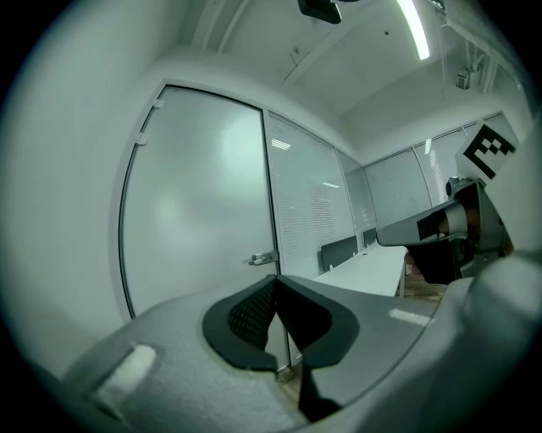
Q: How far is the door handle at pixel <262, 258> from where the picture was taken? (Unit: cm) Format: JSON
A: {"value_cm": 74.7}
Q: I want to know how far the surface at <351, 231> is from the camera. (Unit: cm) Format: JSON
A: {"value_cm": 146.2}
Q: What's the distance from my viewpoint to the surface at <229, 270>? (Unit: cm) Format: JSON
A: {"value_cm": 63.8}
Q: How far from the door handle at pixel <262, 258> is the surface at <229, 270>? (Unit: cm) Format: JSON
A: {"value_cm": 21.1}
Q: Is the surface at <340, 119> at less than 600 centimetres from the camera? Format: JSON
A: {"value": true}
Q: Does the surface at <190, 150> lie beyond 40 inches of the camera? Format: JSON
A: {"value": false}
